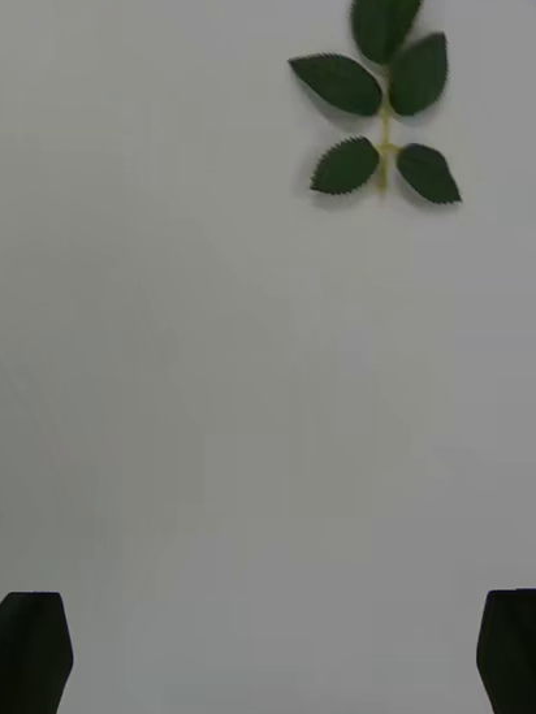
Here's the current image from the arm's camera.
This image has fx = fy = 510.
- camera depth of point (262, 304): 29.7cm.
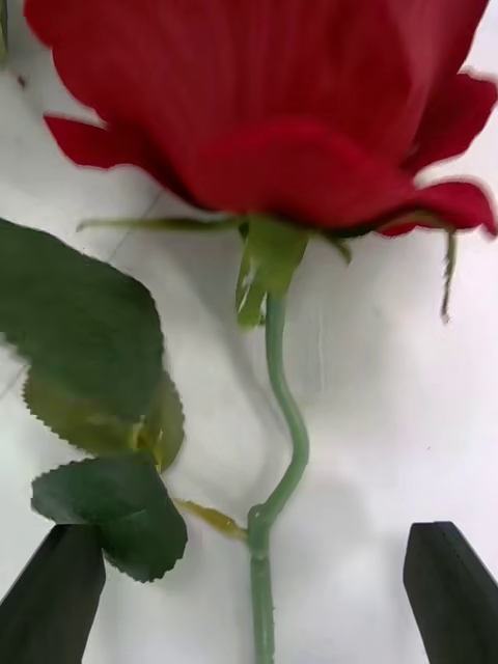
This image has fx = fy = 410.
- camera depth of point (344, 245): 11.5cm.
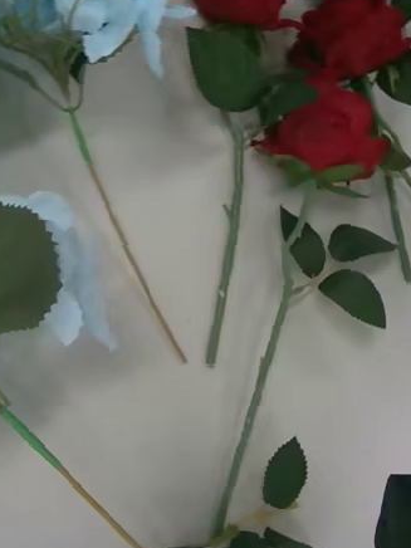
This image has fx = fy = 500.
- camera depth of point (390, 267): 40.8cm.
